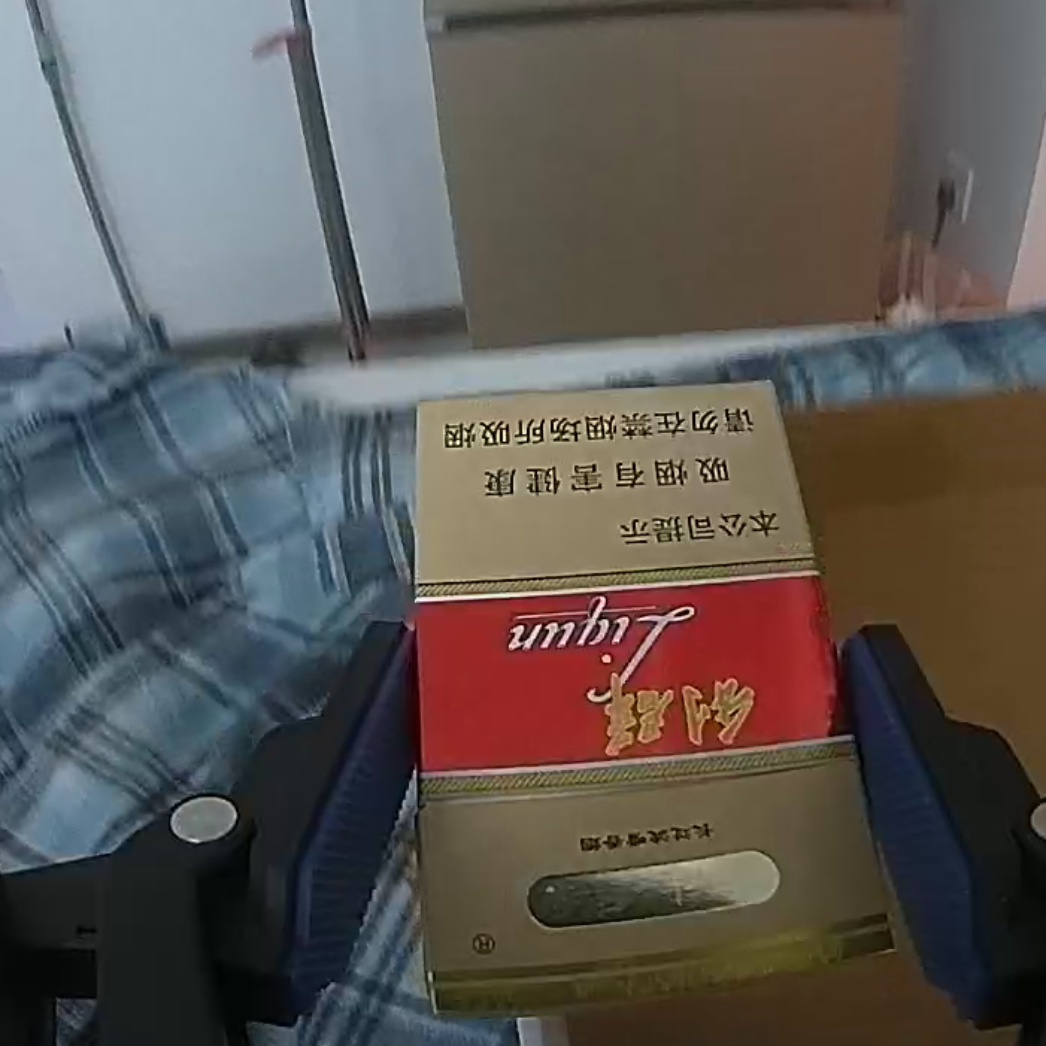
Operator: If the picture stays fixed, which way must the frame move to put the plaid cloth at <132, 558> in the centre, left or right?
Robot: left
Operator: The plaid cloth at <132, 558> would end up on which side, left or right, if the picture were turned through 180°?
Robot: right
